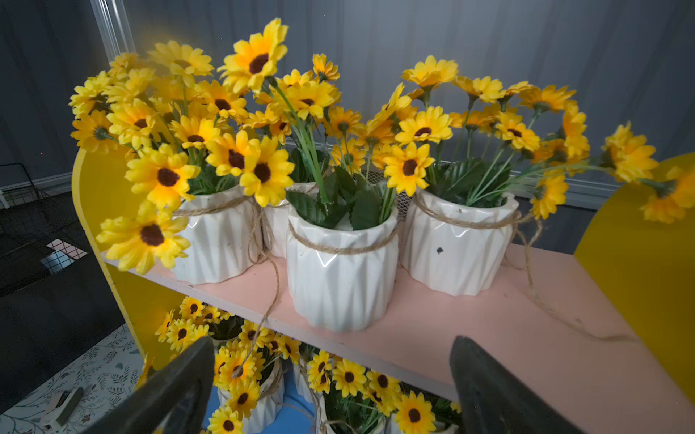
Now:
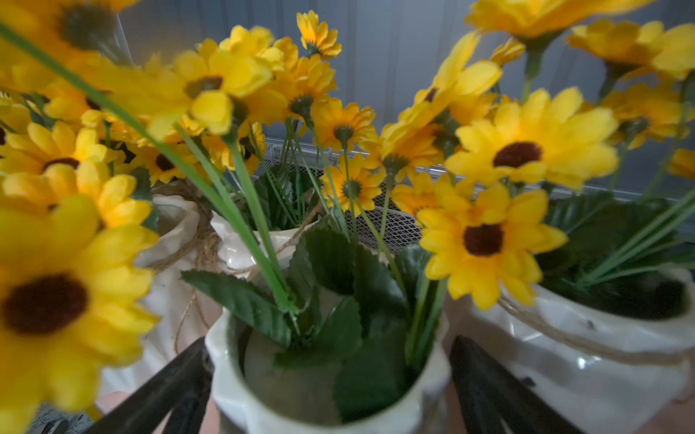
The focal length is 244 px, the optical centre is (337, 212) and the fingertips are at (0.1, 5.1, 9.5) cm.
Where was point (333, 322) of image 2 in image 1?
[345, 204]
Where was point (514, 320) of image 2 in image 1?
[432, 220]
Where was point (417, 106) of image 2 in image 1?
[382, 111]
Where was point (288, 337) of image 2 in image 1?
[323, 220]
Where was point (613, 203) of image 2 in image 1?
[481, 163]
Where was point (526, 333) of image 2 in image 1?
[437, 224]
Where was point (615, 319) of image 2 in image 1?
[470, 207]
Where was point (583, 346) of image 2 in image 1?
[459, 223]
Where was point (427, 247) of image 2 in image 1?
[387, 173]
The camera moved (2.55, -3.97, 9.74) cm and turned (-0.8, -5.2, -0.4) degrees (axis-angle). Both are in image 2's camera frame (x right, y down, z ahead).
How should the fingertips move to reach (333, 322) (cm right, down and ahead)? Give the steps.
Match in image 1: (345, 204)
Lens distortion: small
Corrected for the turn = (345, 204) rotated by (0.8, 5.2, 0.4) degrees = (367, 201)
Shift in y = 201 - 322 = -121 px
Pixels from centre = 201 - 212 = -11 px
Depth = (focal length × move down - pixels from centre × move ahead) / shift = (244 × (-3.97) - (-11) × 9.74) / (-121) = (-968.68 - (-107.14)) / (-121) = -861.54 / (-121) = 7.1 cm
Right of the camera ≈ -0.1 cm
Down from the camera ≈ 3.0 cm
Offset = (right, down, depth) - fingertips = (-0.1, 3.0, 7.1) - (0.1, 5.1, 9.5) = (-0.2, -2.1, -2.4) cm
Between the fingers? no
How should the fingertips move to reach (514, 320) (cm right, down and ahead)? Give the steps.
Match in image 1: (432, 220)
Lens distortion: small
Corrected for the turn = (432, 220) rotated by (0.8, 5.2, 0.4) degrees = (458, 218)
Shift in y = 218 - 320 = -102 px
Pixels from centre = 218 - 212 = 6 px
Depth = (focal length × move down - pixels from centre × move ahead) / shift = (244 × (-3.97) - 6 × 9.74) / (-102) = (-968.68 - 58.44) / (-102) = -1027.12 / (-102) = 10.1 cm
Right of the camera ≈ 7.4 cm
Down from the camera ≈ 4.2 cm
Offset = (right, down, depth) - fingertips = (7.4, 4.2, 10.1) - (0.1, 5.1, 9.5) = (7.3, -0.9, 0.6) cm
Between the fingers? no
